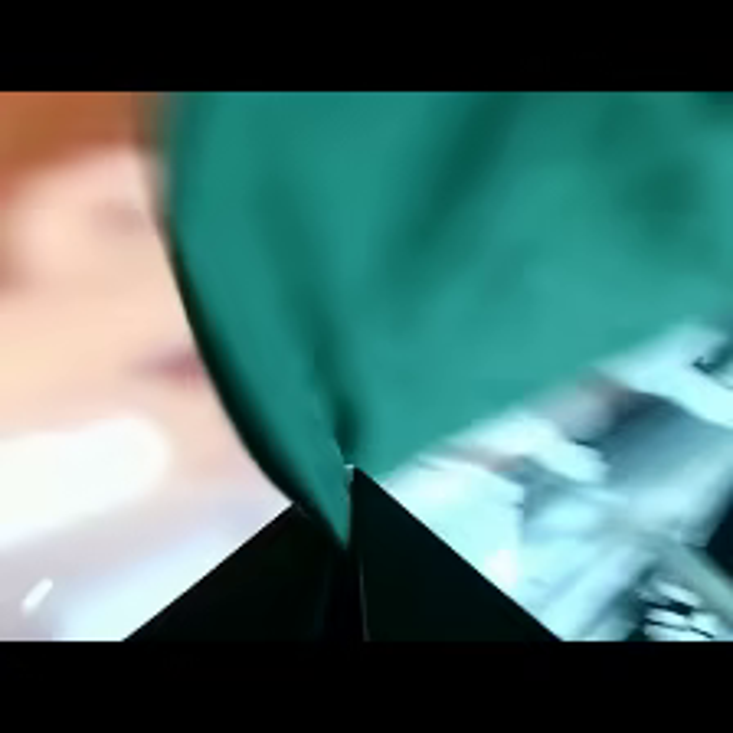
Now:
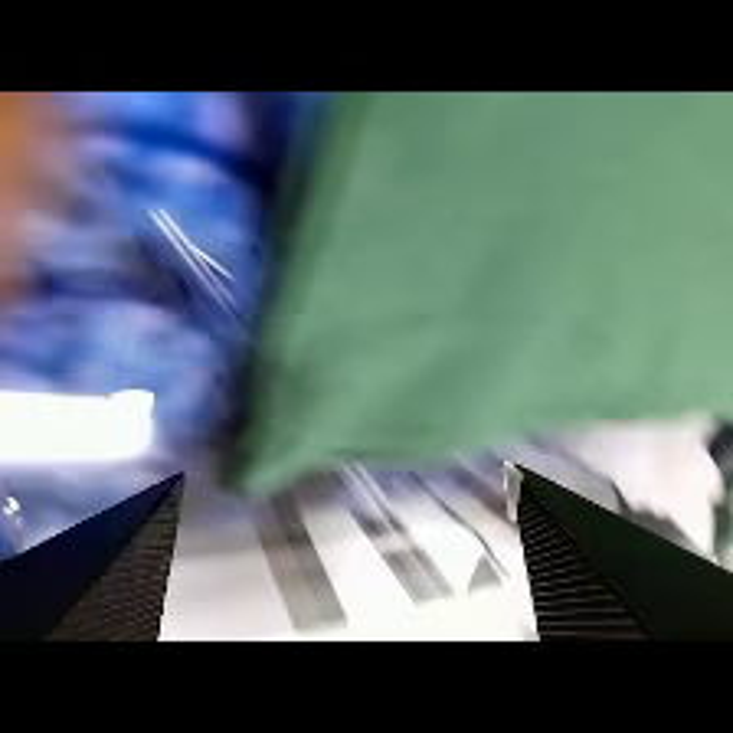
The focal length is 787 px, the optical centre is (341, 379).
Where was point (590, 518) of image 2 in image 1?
on the gripper
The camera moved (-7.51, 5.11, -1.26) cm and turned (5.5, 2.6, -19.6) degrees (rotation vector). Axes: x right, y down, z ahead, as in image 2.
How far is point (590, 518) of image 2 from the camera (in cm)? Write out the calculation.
In image 1: it moves with the camera, so can't triangulate
Depth ≈ 9.6 cm
